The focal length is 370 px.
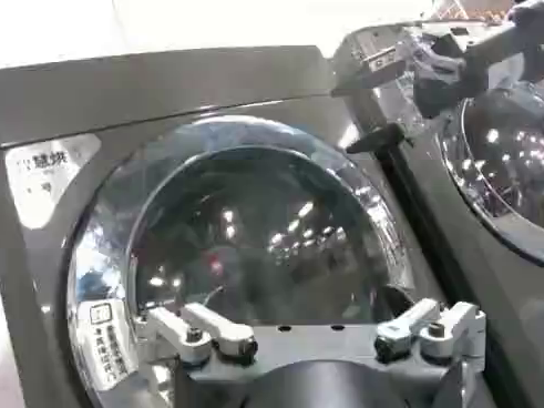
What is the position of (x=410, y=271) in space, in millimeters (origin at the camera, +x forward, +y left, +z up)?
(662, -256, -124)

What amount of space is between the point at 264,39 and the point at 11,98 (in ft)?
4.78

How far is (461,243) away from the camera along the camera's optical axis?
2.399 feet

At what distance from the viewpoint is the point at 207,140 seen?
0.59m

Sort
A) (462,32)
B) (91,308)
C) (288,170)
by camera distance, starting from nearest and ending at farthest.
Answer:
(91,308)
(288,170)
(462,32)

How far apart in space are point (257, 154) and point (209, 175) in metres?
0.09

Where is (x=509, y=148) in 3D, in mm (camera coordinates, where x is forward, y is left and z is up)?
(1001, -673, 159)

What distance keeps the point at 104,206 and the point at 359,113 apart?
1.913 feet

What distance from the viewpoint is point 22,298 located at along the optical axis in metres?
0.49

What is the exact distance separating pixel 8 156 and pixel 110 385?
1.131 feet

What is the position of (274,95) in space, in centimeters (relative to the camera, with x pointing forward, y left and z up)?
(74.4, -0.5, 21.9)

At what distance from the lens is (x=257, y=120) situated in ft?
2.10

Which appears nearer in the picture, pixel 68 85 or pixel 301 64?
pixel 68 85

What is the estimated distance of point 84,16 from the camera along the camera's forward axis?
5.034 feet

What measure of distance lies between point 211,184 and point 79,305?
256 millimetres

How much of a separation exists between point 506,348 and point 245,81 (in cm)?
72.2

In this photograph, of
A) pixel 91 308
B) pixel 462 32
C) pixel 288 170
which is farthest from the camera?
pixel 462 32

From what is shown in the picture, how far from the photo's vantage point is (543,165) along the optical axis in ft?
3.27

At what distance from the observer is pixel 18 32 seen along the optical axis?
1.41 m

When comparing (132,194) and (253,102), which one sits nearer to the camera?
(132,194)

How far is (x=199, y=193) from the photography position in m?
0.60

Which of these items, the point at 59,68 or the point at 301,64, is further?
the point at 301,64

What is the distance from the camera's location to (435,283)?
70.8 cm
